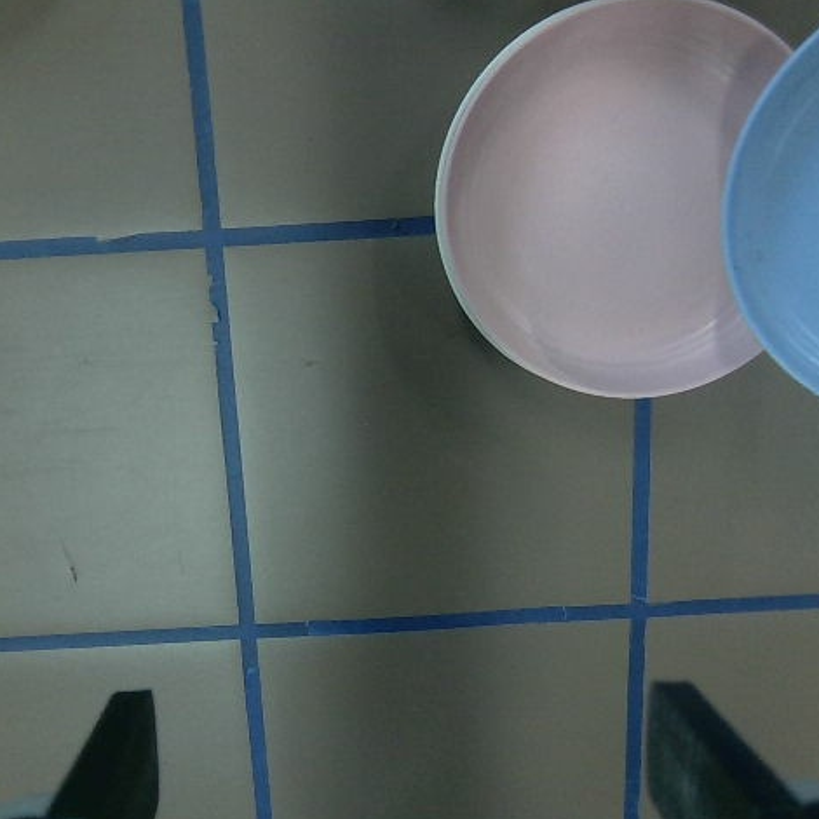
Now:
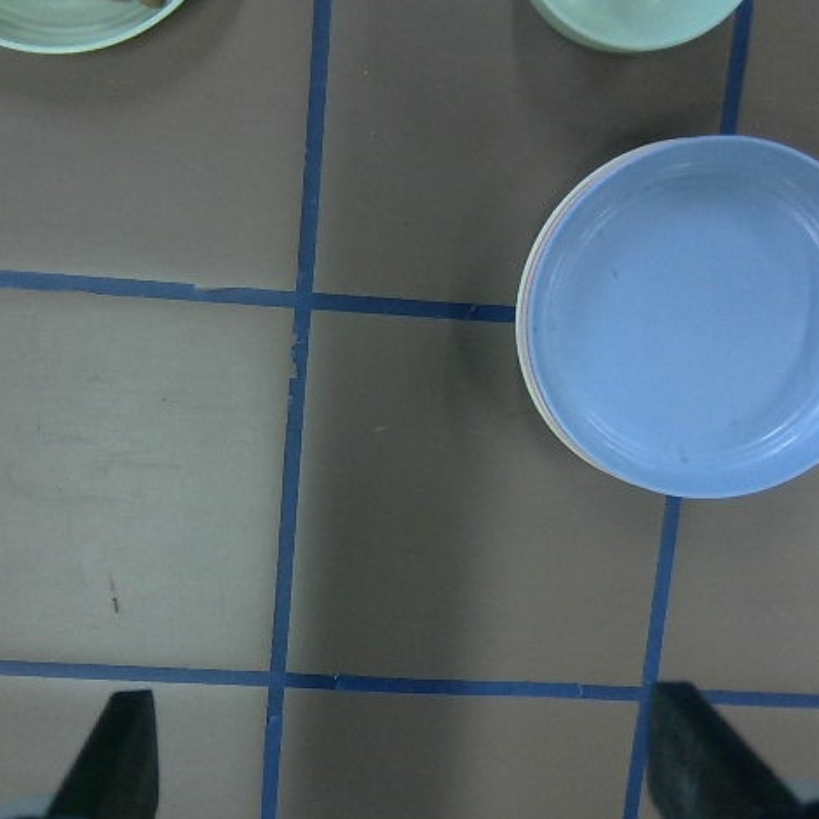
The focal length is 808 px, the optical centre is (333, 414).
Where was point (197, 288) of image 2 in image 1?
[100, 240]
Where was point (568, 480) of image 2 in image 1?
[524, 394]
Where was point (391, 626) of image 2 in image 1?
[356, 566]
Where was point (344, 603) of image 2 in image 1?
[304, 548]
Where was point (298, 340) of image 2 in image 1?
[214, 281]
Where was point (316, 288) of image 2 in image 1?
[224, 223]
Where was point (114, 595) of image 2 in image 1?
[70, 564]
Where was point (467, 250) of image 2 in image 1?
[381, 159]
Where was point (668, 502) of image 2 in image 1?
[634, 402]
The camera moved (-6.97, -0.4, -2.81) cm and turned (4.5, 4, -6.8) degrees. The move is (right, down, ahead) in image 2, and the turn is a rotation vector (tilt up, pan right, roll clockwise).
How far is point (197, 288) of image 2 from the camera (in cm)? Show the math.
Same point in image 1: (100, 240)
Lens distortion: small
Without the rotation = (100, 240) rotated by (-4.5, -4, 6.8) degrees = (61, 273)
Parallax in x = 61 − 197 = -136 px
Pixels from centre = 61 − 333 = -272 px
Depth = (focal length × move right − pixels from centre × move ahead) ÷ parallax = (808 × (-6.97) − (-272) × (-2.81)) ÷ (-136) = (-5631.76 − 764.32) ÷ (-136) = -6396.08 ÷ (-136) = 47.0 cm
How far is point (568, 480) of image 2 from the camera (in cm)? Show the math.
Same point in image 1: (524, 394)
Lens distortion: small
Without the rotation = (524, 394) rotated by (-4.5, -4, 6.8) degrees = (463, 476)
Parallax in x = 463 − 568 = -105 px
Pixels from centre = 463 − 333 = 130 px
Depth = (focal length × move right − pixels from centre × move ahead) ÷ parallax = (808 × (-6.97) − 130 × (-2.81)) ÷ (-105) = (-5631.76 − (-365.3)) ÷ (-105) = -5266.46 ÷ (-105) = 50.2 cm
